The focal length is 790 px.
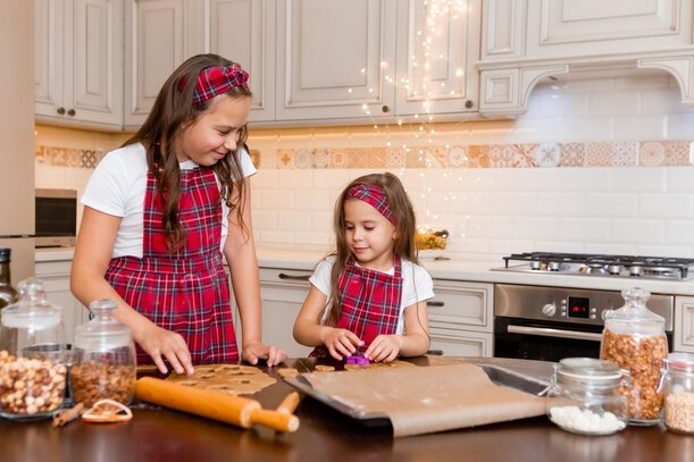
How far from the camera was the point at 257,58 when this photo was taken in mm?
3673

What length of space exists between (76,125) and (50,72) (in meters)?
0.30

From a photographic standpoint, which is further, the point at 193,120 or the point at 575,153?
the point at 575,153

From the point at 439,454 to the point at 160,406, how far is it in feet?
1.43

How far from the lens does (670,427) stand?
3.69 ft

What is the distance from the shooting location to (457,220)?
140 inches

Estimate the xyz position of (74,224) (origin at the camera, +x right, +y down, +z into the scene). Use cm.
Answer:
(-133, -3, 383)

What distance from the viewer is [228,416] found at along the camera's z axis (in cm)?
107

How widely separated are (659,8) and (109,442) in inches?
99.5

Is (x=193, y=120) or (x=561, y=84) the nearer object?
(x=193, y=120)

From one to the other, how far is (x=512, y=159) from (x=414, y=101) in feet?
1.67

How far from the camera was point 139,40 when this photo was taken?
398 centimetres

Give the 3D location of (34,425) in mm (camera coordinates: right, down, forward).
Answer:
(-429, 266, 1080)

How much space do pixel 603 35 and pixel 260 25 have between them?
1.56 meters

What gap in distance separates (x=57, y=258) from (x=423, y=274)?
76.9 inches

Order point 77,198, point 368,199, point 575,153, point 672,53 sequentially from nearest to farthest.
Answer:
point 368,199, point 672,53, point 575,153, point 77,198

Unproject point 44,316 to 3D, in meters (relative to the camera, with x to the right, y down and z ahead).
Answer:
(-0.43, 0.12, 1.12)

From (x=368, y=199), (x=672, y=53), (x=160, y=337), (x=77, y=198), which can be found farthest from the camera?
(x=77, y=198)

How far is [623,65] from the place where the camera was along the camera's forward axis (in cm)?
296

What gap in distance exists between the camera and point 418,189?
3624mm

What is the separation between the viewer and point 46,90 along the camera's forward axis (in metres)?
3.69

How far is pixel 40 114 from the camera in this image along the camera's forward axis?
365 cm

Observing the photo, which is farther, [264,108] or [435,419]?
[264,108]
